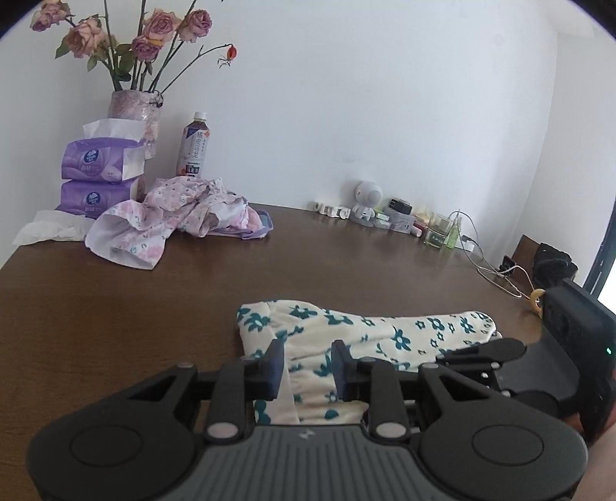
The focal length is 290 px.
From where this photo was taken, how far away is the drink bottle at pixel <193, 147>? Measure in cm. 55.3 cm
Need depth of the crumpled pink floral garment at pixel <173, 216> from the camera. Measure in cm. 42.3 cm
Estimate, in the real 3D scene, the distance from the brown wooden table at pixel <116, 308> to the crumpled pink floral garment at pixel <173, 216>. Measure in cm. 22.3 cm
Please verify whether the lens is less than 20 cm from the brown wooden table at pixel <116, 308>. No
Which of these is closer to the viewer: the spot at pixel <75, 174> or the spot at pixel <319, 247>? The spot at pixel <75, 174>
